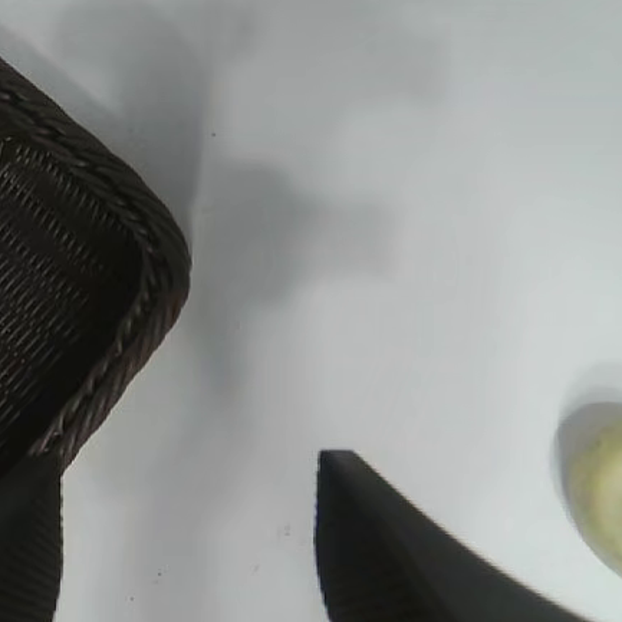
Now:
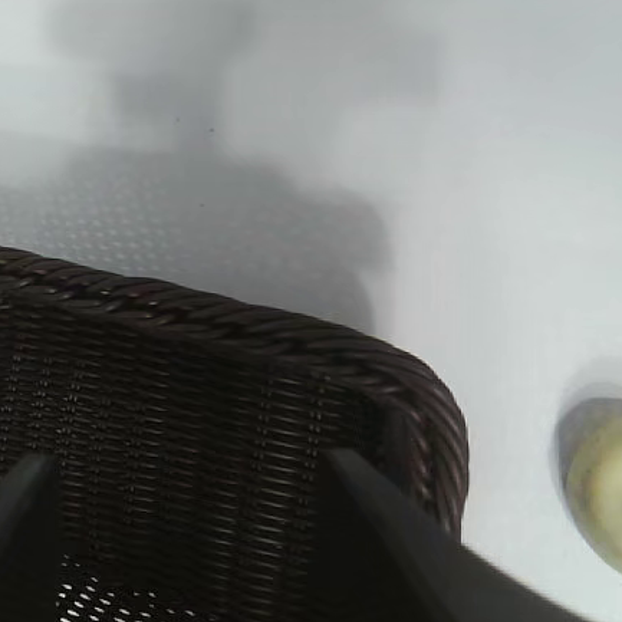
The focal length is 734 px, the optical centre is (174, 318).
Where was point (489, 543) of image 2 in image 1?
[490, 546]
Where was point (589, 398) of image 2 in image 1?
[592, 403]
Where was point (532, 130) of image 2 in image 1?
[537, 135]
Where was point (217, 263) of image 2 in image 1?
[222, 265]
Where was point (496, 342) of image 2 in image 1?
[499, 346]
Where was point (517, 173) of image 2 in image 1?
[522, 178]
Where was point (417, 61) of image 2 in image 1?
[423, 65]
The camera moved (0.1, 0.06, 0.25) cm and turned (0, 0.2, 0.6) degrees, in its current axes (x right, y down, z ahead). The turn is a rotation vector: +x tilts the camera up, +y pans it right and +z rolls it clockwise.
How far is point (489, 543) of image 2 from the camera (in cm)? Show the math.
Match in image 1: (490, 546)
Lens distortion: small
Corrected for the turn = (490, 546) rotated by (0, -0.2, -0.6) degrees = (489, 542)
Shift in y = 542 − 543 = -1 px, too small to triangulate
Estimated depth ≈ 29.7 cm
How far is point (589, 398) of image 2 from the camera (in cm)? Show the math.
Match in image 1: (592, 403)
Lens distortion: small
Corrected for the turn = (592, 403) rotated by (0, -0.2, -0.6) degrees = (589, 398)
Shift in x = 589 − 589 = 0 px, too small to triangulate
Estimated depth ≈ 28.5 cm
